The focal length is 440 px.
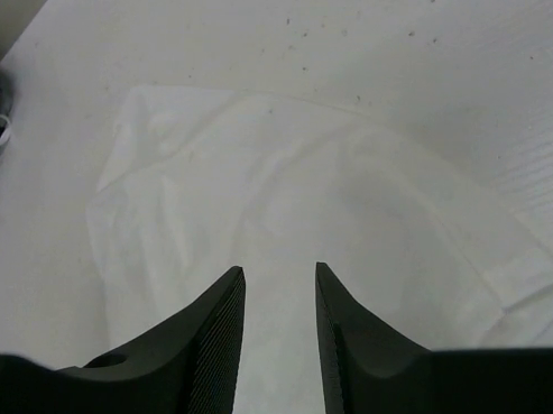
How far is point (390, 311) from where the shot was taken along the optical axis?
22.5cm

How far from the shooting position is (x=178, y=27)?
381 millimetres

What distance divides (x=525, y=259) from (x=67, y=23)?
1.812 feet

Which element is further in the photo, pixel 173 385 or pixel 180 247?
pixel 180 247

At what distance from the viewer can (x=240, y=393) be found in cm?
28.5

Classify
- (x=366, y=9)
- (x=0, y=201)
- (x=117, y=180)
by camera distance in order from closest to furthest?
1. (x=366, y=9)
2. (x=117, y=180)
3. (x=0, y=201)

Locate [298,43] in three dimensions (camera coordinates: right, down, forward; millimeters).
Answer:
(15, -107, 289)

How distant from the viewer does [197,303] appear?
109 millimetres

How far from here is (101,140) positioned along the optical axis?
1.460 feet

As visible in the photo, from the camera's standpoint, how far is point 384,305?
0.228 m

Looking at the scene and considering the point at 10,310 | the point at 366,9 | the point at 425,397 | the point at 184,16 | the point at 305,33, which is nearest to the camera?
the point at 425,397

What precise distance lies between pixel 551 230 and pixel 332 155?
0.122 metres

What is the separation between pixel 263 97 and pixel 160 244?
145 mm

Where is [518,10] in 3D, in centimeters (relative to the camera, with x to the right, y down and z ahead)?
(11.3, -9.2, 20.2)

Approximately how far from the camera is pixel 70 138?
491 mm

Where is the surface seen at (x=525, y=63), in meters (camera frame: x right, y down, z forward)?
(0.114, -0.066, 0.197)

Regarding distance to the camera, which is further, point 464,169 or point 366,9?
point 366,9

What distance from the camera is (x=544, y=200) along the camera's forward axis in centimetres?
18.5

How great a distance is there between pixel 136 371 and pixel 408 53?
222mm

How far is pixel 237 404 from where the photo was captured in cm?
28.5

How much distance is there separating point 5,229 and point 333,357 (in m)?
0.628

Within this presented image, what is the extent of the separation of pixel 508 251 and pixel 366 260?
7.2 cm

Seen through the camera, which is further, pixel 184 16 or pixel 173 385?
pixel 184 16
